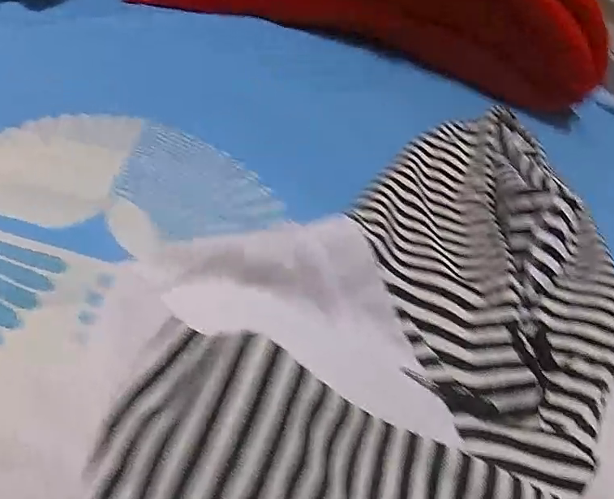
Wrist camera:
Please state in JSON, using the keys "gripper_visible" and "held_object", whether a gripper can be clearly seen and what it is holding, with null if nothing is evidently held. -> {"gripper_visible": false, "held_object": null}
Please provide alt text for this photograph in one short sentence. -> Black-and-white striped fabric lies crumpled on a blue and white printed surface, with a red object at the top.
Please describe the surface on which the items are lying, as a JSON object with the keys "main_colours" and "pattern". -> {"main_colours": ["blue", "white"], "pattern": "large printed shapes, including a rounded form with fine stripes"}
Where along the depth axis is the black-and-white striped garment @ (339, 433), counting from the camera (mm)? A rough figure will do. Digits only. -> 306
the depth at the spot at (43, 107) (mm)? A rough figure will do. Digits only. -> 453
